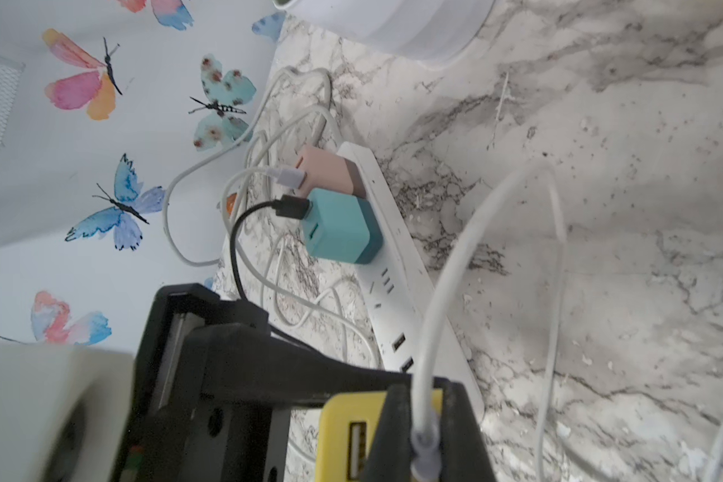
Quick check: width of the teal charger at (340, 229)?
about 2.1 inches
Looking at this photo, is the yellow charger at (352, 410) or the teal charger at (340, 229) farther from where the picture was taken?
the teal charger
